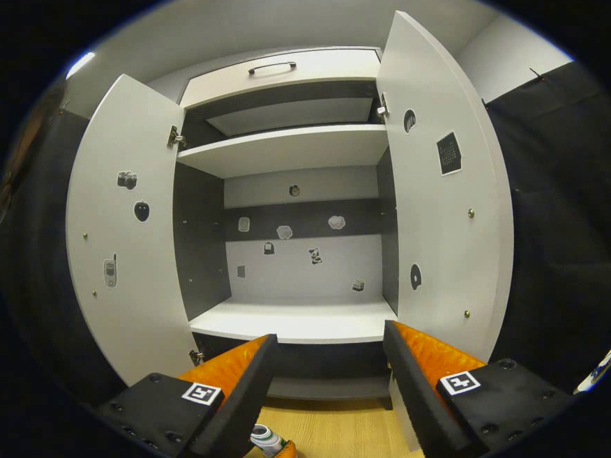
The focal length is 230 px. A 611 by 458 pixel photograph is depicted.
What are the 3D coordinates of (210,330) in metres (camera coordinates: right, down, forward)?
(-0.210, 0.244, 0.406)

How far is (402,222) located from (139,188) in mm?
463

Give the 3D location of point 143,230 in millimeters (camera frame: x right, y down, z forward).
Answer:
(-294, -1, 325)

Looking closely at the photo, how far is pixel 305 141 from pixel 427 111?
27.8cm

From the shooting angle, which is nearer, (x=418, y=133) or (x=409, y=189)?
(x=418, y=133)

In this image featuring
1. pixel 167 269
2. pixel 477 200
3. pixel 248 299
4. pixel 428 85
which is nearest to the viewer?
pixel 477 200

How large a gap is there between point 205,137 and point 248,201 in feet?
0.87

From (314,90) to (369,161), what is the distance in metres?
0.27

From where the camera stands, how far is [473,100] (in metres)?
0.10

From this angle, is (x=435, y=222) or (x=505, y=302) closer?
(x=505, y=302)

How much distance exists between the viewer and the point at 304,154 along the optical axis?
50.1 centimetres

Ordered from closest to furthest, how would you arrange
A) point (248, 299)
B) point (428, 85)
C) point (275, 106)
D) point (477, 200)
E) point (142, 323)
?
point (477, 200) < point (428, 85) < point (142, 323) < point (275, 106) < point (248, 299)

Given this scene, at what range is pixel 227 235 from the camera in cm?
69.4

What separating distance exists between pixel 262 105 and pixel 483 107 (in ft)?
1.68

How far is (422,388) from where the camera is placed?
6.0cm

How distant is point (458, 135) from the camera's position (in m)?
0.14

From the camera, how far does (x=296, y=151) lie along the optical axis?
1.576 feet

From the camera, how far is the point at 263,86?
1.283 feet

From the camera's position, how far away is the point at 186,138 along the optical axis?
449 mm

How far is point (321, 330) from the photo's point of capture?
1.334ft

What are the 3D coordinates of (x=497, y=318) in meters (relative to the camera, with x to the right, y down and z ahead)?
(0.133, 0.070, 0.099)

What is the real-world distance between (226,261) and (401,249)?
54.7cm

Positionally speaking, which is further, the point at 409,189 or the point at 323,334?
the point at 323,334
